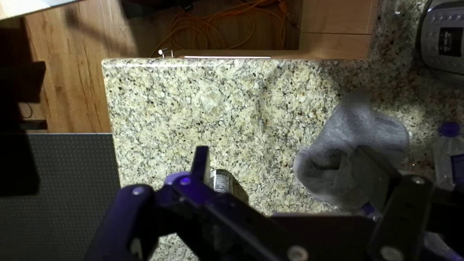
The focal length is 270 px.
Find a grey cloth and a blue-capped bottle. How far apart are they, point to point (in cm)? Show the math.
Grey cloth: pixel (358, 126), depth ≈ 51.1 cm
Blue-capped bottle: pixel (448, 146), depth ≈ 57.8 cm
Gap in the image plane ≈ 23.2 cm
Depth gap = 57.8 − 51.1 = 6.7 cm
Straight-line distance = √(gap in the image plane² + depth gap²) = √(23.2² + 6.7²) = 24.1 cm
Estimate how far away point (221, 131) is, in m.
0.60
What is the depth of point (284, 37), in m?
1.34
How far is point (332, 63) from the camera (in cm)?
55.7
